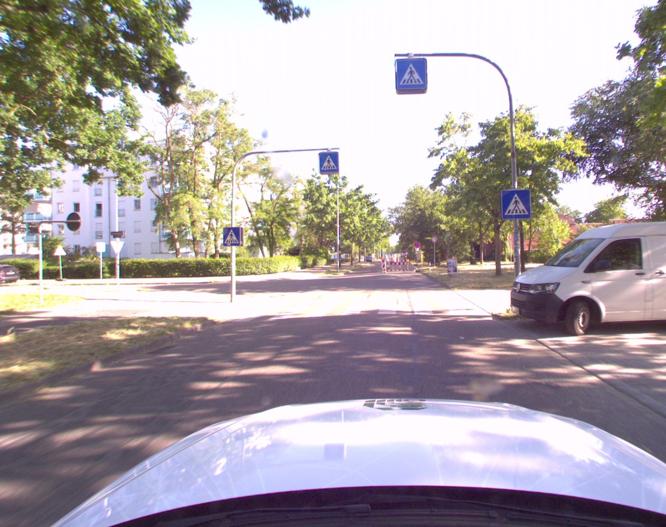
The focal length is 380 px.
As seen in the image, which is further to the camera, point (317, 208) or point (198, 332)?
point (317, 208)

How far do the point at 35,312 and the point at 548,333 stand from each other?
14308mm

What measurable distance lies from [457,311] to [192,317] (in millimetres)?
7070

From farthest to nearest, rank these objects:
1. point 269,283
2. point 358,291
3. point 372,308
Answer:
point 269,283 → point 358,291 → point 372,308

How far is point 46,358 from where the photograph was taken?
6634 millimetres

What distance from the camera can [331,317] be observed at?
9.73 metres

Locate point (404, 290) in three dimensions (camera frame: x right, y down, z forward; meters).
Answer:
(3.21, 1.17, 16.29)

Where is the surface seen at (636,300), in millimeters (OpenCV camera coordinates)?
(5645, 685, 6279)

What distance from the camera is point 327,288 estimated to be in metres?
19.6

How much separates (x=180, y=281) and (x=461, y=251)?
32281mm

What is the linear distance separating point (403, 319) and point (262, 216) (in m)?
39.0

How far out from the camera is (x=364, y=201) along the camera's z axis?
45.1 meters

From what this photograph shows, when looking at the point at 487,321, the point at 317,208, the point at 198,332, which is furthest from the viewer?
the point at 317,208

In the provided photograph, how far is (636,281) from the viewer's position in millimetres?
6268

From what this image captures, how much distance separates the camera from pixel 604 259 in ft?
24.6

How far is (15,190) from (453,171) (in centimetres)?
2085

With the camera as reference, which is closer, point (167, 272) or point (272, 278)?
point (272, 278)

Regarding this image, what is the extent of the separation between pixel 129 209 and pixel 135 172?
4016 cm

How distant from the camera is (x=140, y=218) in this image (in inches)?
2058

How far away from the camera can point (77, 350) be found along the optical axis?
7.22 metres

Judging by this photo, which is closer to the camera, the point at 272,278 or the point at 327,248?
the point at 272,278

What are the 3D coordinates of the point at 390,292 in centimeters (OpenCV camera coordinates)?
(246, 119, 1543)

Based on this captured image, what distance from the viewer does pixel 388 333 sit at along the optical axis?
734cm
